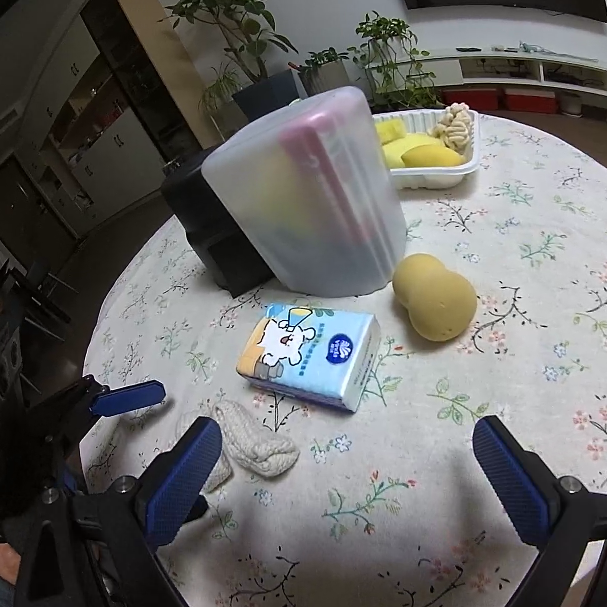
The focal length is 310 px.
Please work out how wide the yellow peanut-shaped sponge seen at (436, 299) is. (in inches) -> 1.4 inches
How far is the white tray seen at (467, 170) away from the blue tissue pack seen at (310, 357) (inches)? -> 7.9 inches
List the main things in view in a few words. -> Tissue pack, sponge, frosted container, tray, knitted fabric, plants
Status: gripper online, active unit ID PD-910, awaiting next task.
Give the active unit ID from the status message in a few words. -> PD-910
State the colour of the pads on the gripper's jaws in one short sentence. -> The pads are dark blue.
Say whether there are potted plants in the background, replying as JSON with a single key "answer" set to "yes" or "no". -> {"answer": "yes"}
